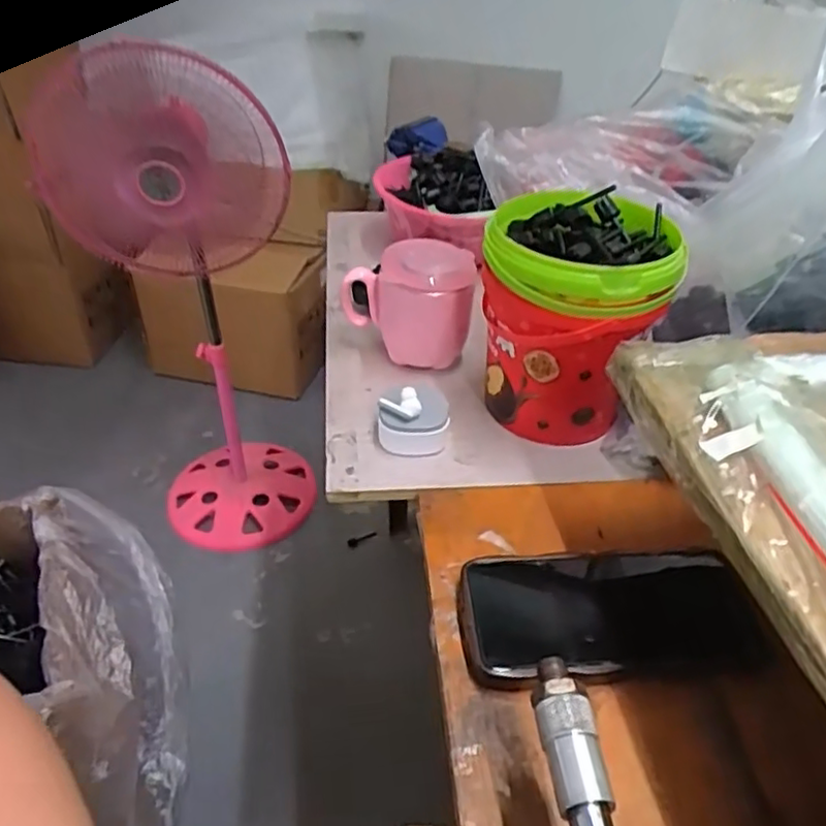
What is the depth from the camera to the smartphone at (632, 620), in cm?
38.9
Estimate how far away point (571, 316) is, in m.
0.45
